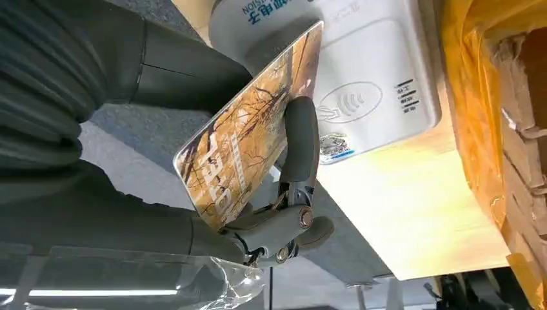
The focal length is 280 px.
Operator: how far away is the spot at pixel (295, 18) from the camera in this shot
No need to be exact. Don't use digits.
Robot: Five inches
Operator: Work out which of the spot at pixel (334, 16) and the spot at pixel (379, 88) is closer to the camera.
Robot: The spot at pixel (334, 16)
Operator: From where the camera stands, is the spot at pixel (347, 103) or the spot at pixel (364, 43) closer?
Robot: The spot at pixel (364, 43)
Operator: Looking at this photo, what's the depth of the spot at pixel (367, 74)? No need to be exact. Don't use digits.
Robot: Six inches
